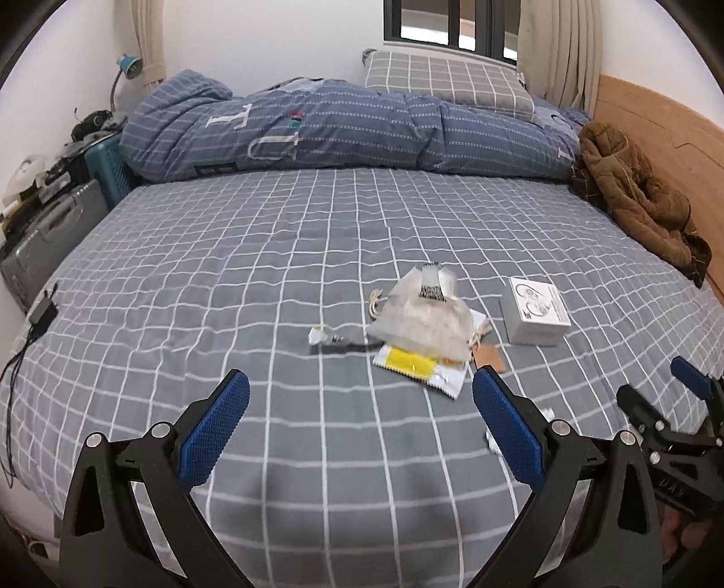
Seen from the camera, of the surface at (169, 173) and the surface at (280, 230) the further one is the surface at (169, 173).
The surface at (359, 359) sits 270mm from the camera.
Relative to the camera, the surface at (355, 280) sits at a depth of 356mm.
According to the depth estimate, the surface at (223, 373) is 241mm from the camera.
